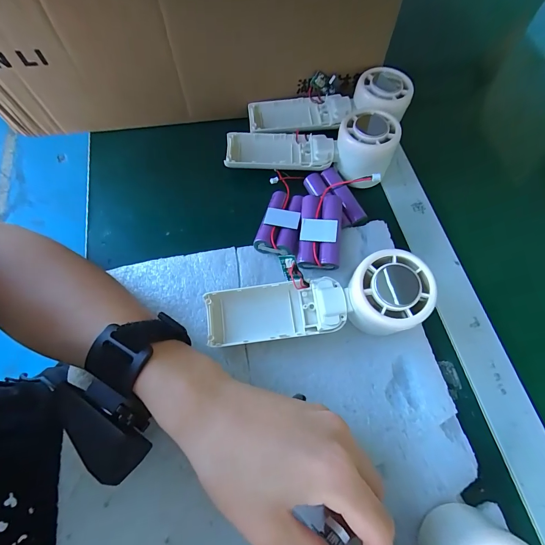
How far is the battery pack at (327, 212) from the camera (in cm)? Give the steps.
Edges: (329, 193), (323, 268)
True span ≈ 6.6 cm
Apparent span = √((329 − 323)² + (268 − 193)²) = 75 px
Focal length ≈ 320 px
Distance = focal length × true span ÷ apparent span = 320 × 6.6 ÷ 75 = 28.2 cm
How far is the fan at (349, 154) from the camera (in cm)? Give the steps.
Edges: (227, 148), (396, 148)
True span ≈ 16.8 cm
Apparent span = 396 − 227 = 169 px
Distance = focal length × true span ÷ apparent span = 320 × 16.8 ÷ 169 = 31.8 cm
